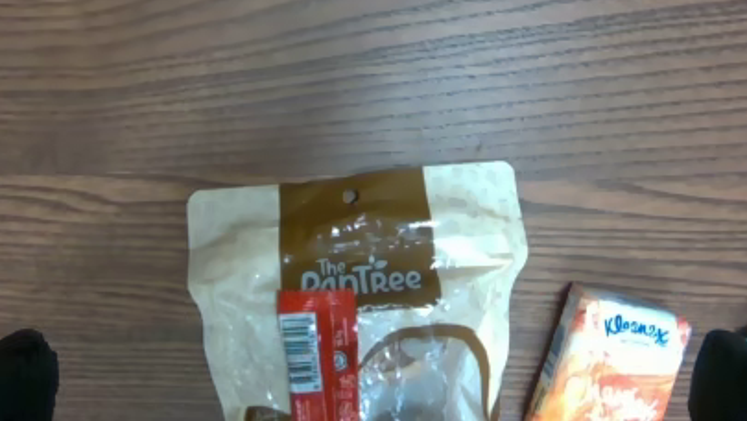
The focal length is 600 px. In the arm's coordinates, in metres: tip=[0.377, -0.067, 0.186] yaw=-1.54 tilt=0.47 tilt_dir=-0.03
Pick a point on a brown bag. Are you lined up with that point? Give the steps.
Brown bag: pixel (360, 244)
Where the gripper would land: (348, 233)
Error right in the picture: about 0.005 m
Error up in the picture: about -0.005 m
Picture right, in the arm's axes = (cos(yaw), sin(yaw)) = (cos(-1.54), sin(-1.54)) = (0.031, -1.000)
Picture up, in the arm's axes = (-sin(yaw), cos(yaw)) = (1.000, 0.031)
Move = error right * picture right + error up * picture up = 0.005 * (0.031, -1.000) + (-0.005) * (1.000, 0.031) = (-0.005, -0.005) m
Target = tip + move = (0.377, -0.067) + (-0.005, -0.005) = (0.372, -0.072) m
Length of the move = sqrt((-0.005)^2 + (-0.005)^2) = 0.007 m
Lined up (within 0.02 m)? 0.007 < 0.02, so yes
